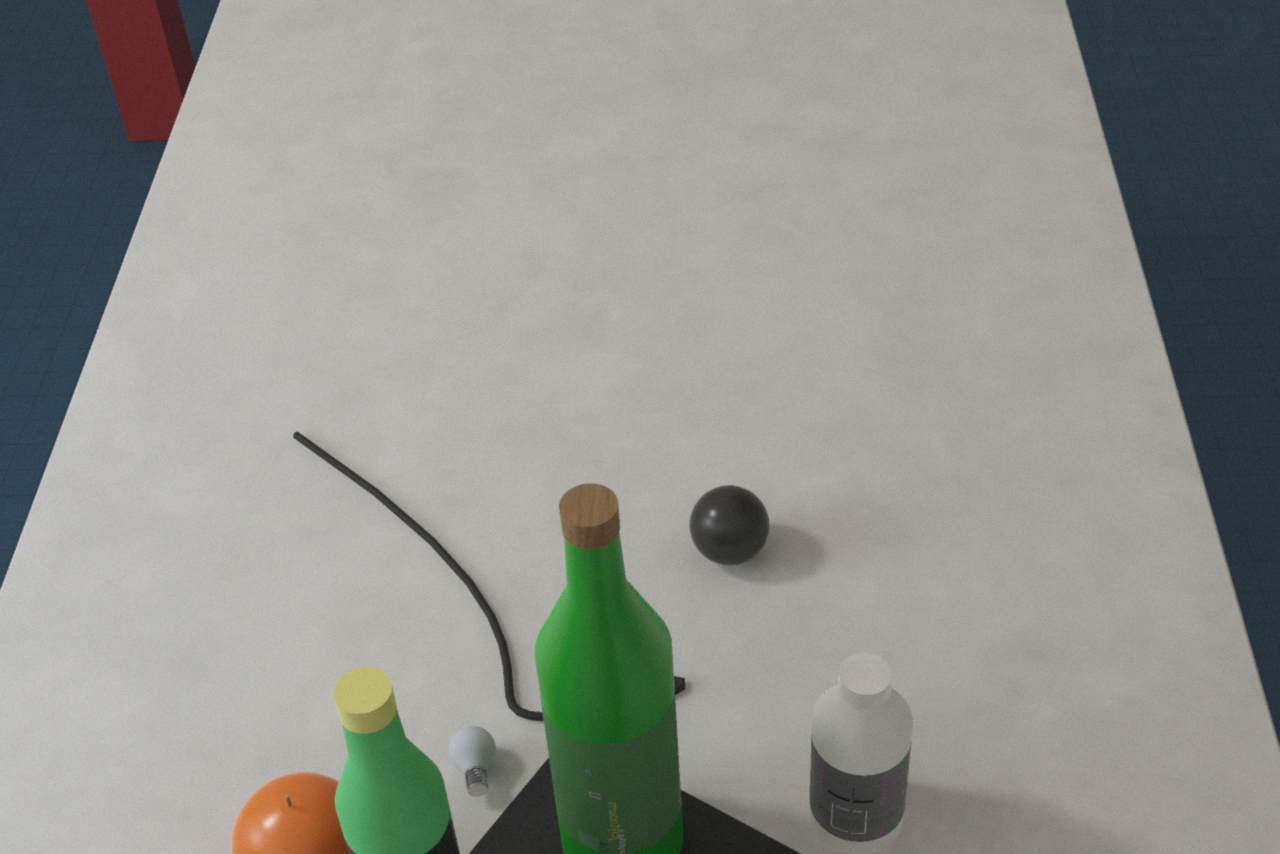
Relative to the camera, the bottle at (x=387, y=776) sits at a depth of 0.9 metres.
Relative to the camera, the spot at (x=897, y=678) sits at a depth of 1.2 metres.
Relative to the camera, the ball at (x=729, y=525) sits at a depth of 1.2 metres.
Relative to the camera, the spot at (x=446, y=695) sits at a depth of 1.2 metres.
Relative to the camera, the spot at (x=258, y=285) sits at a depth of 1.5 metres.
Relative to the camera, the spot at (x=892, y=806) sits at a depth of 1.0 metres.
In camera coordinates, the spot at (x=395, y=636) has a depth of 1.2 metres.
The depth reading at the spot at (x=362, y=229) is 1.5 metres.
